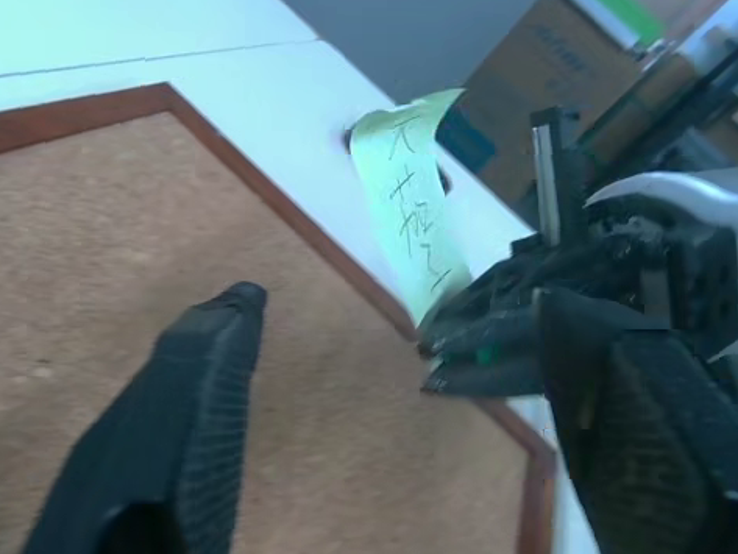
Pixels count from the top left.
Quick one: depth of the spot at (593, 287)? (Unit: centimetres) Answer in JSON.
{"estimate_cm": 17.2}
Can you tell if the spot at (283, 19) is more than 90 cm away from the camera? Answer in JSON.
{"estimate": false}
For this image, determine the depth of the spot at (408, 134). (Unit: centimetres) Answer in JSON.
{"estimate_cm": 18.8}
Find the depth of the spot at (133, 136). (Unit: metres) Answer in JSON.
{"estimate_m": 0.281}
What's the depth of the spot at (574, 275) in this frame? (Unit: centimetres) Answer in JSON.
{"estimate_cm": 17.3}
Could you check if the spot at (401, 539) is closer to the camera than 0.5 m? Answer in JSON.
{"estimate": true}
